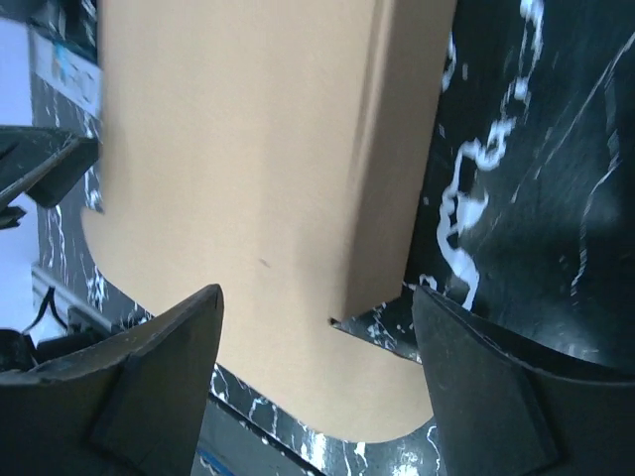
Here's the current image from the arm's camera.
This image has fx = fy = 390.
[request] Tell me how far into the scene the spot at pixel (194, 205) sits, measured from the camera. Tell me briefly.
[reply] I'd say 24 cm.
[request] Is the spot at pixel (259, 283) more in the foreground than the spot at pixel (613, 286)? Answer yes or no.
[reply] No.
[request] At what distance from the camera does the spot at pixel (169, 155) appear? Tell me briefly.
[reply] Close to 25 cm.
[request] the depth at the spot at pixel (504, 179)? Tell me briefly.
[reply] I'd say 18 cm.
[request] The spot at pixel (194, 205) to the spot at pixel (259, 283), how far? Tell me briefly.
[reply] That's roughly 7 cm.
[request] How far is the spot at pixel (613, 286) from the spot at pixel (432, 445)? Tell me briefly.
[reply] Approximately 13 cm.
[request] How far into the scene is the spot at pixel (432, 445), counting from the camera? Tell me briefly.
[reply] About 22 cm from the camera.
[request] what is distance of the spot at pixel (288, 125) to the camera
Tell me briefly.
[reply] Looks like 18 cm.
